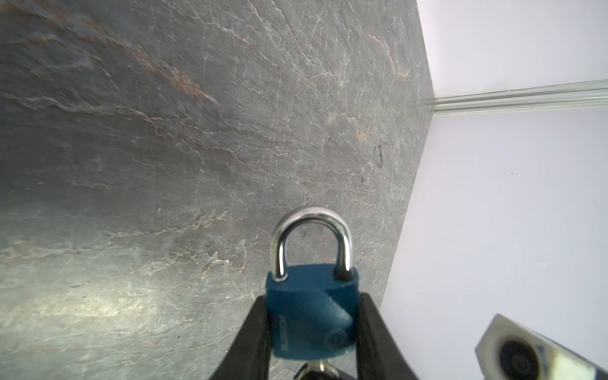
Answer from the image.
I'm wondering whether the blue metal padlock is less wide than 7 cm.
yes
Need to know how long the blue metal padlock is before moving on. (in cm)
5.6 cm
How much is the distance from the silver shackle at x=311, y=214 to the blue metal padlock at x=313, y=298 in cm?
2.9 cm
